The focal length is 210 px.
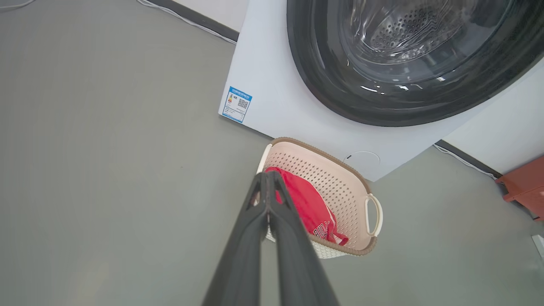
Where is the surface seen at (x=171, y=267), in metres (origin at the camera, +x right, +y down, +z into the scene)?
(-0.214, 0.228, 0.438)

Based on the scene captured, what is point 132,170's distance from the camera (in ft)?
1.770

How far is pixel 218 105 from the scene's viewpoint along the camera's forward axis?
0.824 meters

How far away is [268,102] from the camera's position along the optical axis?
0.653m

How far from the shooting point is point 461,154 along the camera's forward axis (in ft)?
4.428

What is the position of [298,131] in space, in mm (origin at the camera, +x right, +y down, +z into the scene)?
(90, -102, 704)

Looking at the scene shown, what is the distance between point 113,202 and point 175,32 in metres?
0.929

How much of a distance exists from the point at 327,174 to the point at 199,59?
78.2cm

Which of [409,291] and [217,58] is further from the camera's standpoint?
[217,58]

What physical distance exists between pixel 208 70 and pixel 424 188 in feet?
3.953

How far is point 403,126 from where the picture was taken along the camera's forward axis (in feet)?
1.820

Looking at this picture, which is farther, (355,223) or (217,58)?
(217,58)

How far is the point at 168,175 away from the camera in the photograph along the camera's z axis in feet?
1.865

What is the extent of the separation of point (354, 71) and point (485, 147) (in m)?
1.387

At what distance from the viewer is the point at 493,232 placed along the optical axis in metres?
1.080

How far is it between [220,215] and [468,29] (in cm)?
71.1

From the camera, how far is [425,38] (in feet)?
1.493

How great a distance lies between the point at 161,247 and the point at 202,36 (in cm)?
107.6

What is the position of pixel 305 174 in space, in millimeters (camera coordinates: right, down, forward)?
(108, 43, 661)

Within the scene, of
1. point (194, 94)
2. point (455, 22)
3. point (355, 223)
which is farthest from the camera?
point (194, 94)

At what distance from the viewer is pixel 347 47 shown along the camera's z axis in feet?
1.597

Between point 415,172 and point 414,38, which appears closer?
point 414,38

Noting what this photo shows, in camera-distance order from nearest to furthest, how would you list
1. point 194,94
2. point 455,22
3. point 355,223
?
point 455,22
point 355,223
point 194,94
